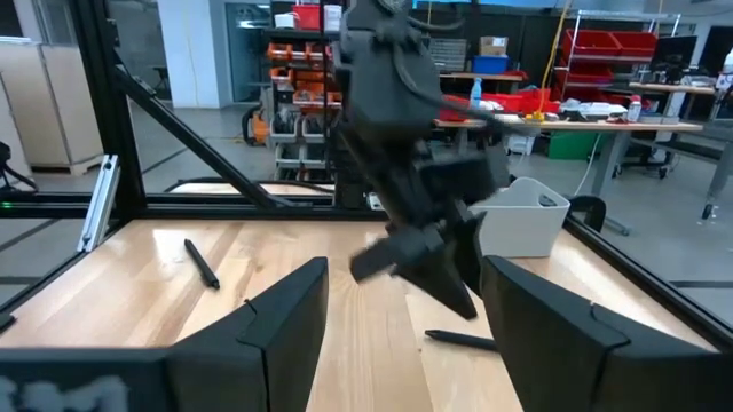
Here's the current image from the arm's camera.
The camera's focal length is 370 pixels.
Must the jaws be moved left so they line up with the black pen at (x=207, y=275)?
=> Yep
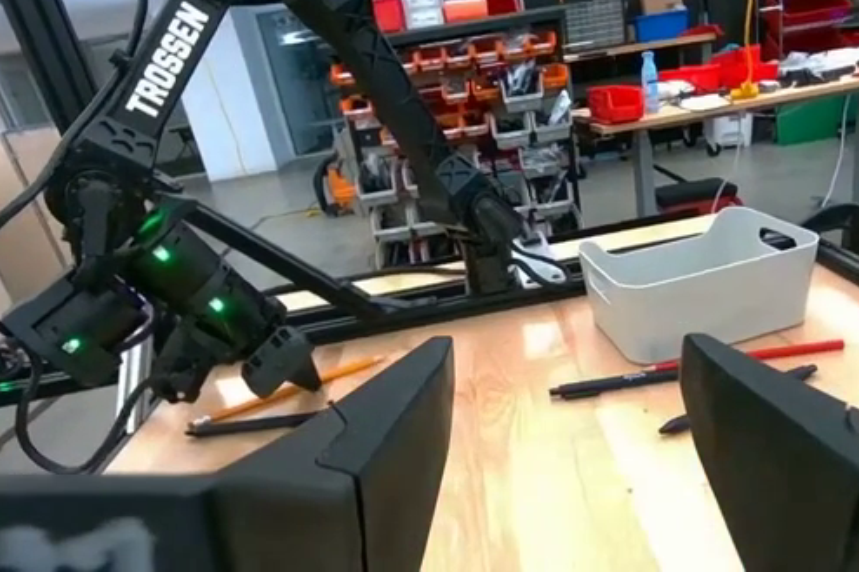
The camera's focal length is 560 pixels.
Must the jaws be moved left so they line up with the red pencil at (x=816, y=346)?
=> Nope
